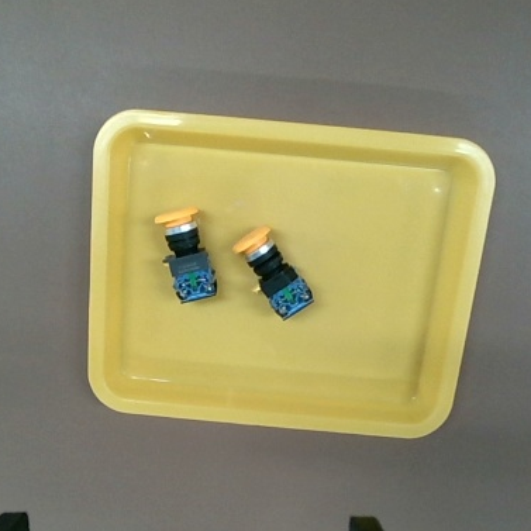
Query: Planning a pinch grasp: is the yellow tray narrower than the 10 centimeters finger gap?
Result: no
